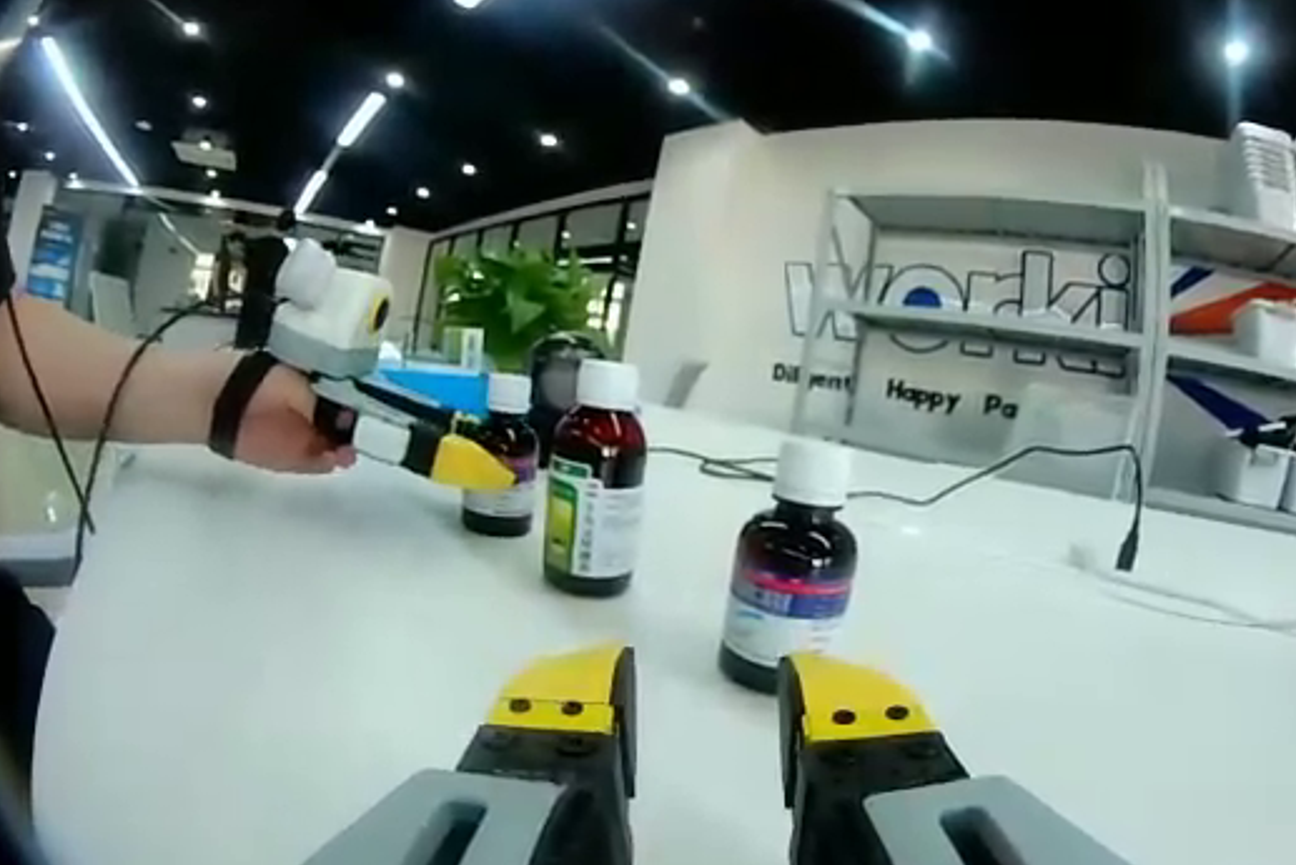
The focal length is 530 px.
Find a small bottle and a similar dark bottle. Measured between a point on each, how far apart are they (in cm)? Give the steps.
Small bottle: at (497, 520), depth ≈ 30.3 cm
Similar dark bottle: at (785, 585), depth ≈ 18.3 cm
Difference across the image ≈ 16.4 cm
Depth difference = 30.3 − 18.3 = 12.0 cm
Total distance = √(difference across the image² + depth difference²) = √(16.4² + 12.0²) = 20.3 cm
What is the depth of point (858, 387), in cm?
281.8
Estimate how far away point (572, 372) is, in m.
0.510
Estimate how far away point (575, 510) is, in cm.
23.9
